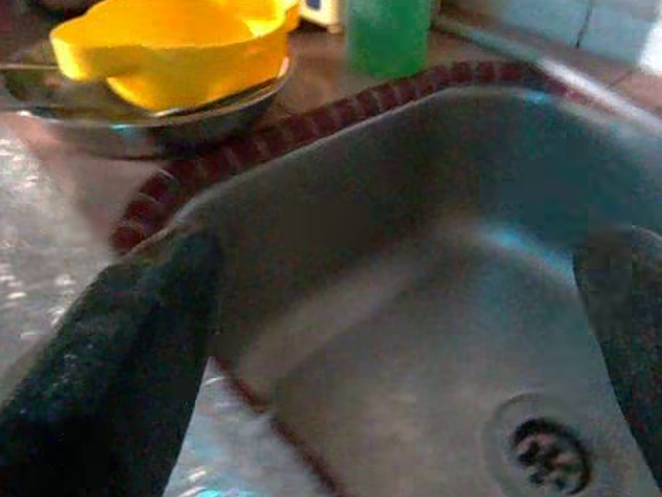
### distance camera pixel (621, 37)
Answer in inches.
16.3

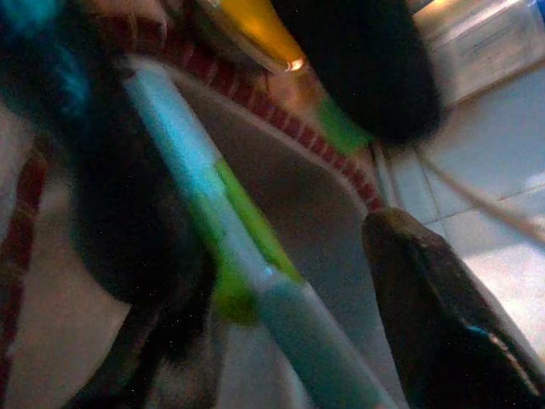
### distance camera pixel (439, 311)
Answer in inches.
2.4

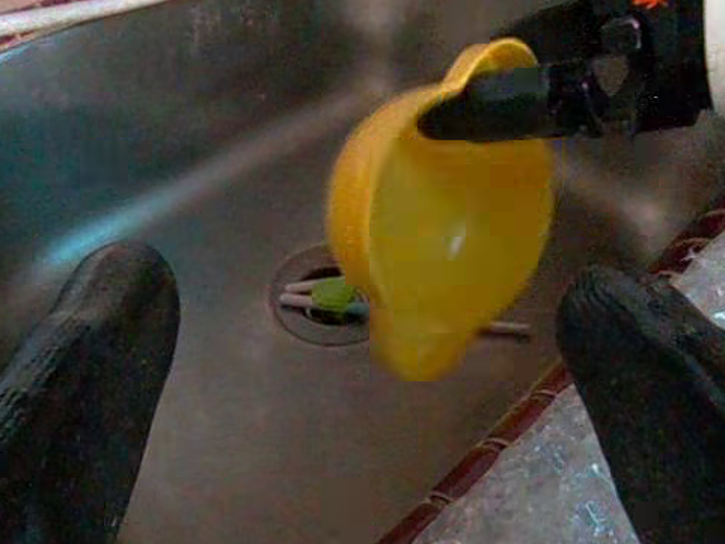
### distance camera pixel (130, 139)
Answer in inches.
15.2

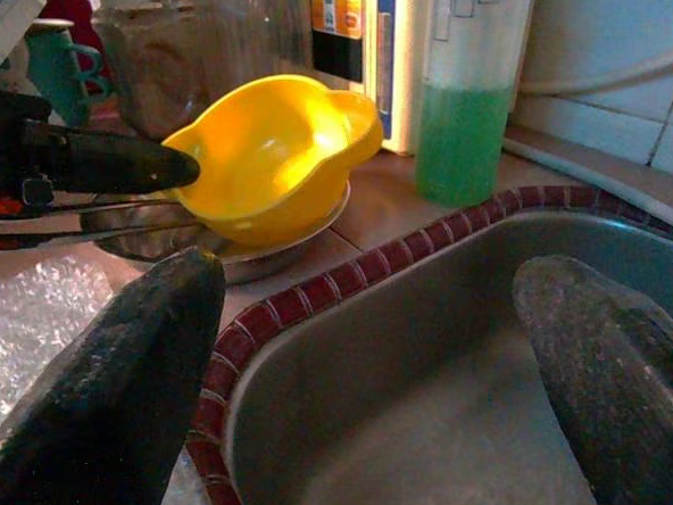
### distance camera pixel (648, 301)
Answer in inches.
2.8

